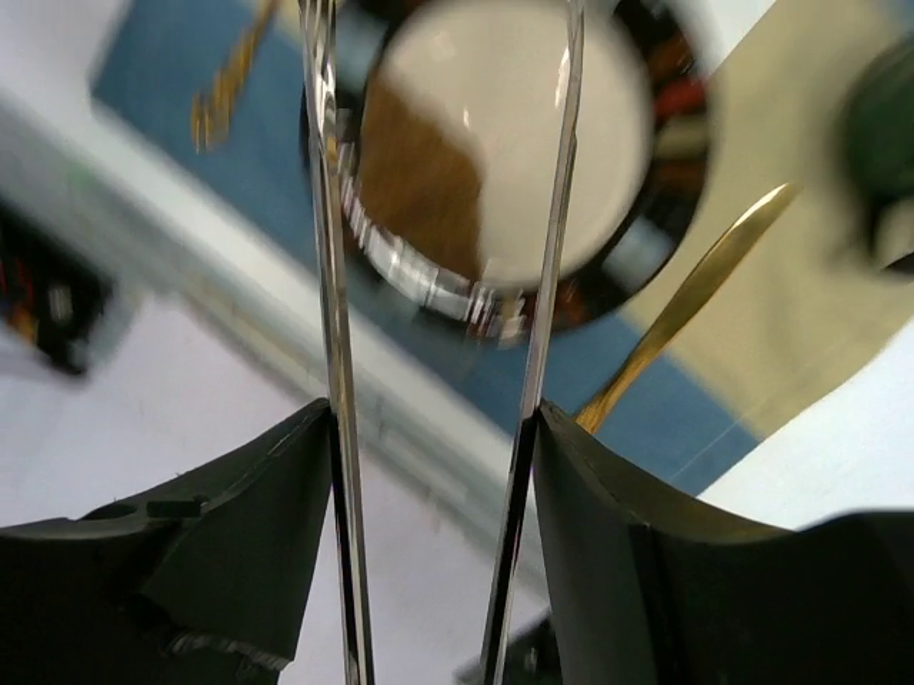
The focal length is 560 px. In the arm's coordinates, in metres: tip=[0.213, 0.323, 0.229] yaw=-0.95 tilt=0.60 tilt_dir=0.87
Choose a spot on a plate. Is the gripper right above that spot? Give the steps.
Plate: pixel (483, 63)
Going straight down, the gripper lands at: (503, 277)
Offset right in the picture ≈ -0.014 m
Offset up in the picture ≈ 0.117 m
Picture right, in the arm's axes = (cos(yaw), sin(yaw)) = (cos(-0.95), sin(-0.95)) = (0.582, -0.813)
Picture up, in the arm's axes = (-sin(yaw), cos(yaw)) = (0.813, 0.582)
Move = offset right × picture right + offset up × picture up = -0.014 × (0.582, -0.813) + 0.117 × (0.813, 0.582) = (0.087, 0.079) m
Target = tip + move = (0.213, 0.323) + (0.087, 0.079) = (0.300, 0.402) m
Distance to move = √(0.087² + 0.079²) = 0.118 m
Lined up (within 0.02 m)? 0.118 ≥ 0.02, so no
